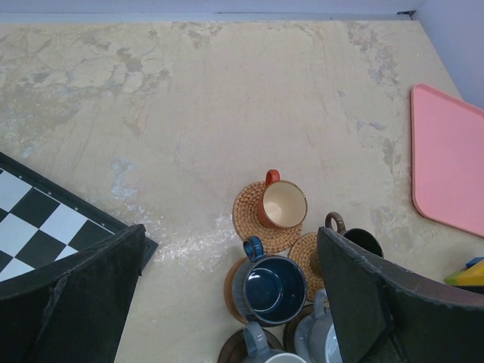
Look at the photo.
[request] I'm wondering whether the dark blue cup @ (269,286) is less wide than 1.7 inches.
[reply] No
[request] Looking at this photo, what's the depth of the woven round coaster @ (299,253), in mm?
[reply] 425 millimetres
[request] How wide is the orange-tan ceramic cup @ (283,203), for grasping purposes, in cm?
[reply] 6.3 centimetres
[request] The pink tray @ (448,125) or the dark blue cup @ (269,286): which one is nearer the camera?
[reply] The dark blue cup
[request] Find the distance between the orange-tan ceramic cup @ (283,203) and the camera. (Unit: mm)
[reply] 381 millimetres
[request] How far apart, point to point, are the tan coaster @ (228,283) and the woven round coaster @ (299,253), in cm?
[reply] 11.4 centimetres
